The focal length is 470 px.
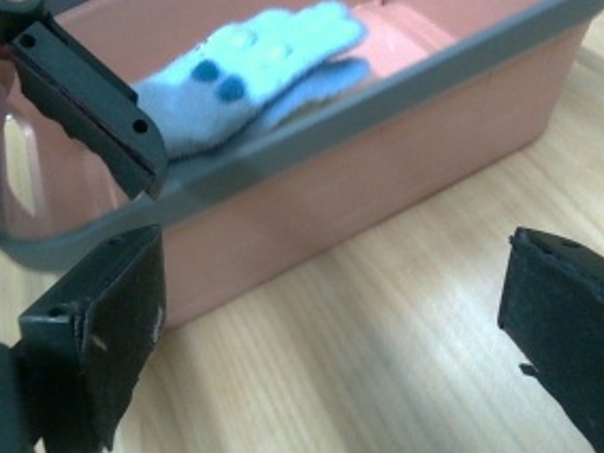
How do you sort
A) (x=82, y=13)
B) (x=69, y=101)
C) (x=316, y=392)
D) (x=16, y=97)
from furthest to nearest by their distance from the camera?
1. (x=82, y=13)
2. (x=16, y=97)
3. (x=316, y=392)
4. (x=69, y=101)

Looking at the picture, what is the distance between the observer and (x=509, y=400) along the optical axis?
17.4 cm

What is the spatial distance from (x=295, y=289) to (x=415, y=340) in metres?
0.059

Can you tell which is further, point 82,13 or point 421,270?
point 82,13

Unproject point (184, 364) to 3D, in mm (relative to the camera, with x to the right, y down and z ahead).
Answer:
(-53, 62, 206)

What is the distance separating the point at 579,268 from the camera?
0.076 m

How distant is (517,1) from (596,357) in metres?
0.227

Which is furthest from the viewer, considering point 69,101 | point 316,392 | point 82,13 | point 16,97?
point 82,13

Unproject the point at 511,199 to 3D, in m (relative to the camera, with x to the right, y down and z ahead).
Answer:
(0.100, -0.013, 0.226)

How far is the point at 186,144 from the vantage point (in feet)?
0.626

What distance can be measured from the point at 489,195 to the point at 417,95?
0.088 metres

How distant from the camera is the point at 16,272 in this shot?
0.840ft

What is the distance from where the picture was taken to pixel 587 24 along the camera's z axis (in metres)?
0.189

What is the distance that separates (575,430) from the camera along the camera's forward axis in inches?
6.50

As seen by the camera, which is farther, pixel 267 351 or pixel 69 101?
pixel 267 351

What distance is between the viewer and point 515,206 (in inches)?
8.80

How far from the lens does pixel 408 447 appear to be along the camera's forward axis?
171 mm

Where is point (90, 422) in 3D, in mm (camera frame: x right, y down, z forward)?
(-30, 28, 64)

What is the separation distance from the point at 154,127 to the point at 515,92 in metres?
0.161

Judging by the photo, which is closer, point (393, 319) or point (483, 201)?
point (393, 319)

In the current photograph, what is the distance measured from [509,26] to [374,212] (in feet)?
0.301

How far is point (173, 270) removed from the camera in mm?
180

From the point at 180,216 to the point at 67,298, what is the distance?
0.299 ft
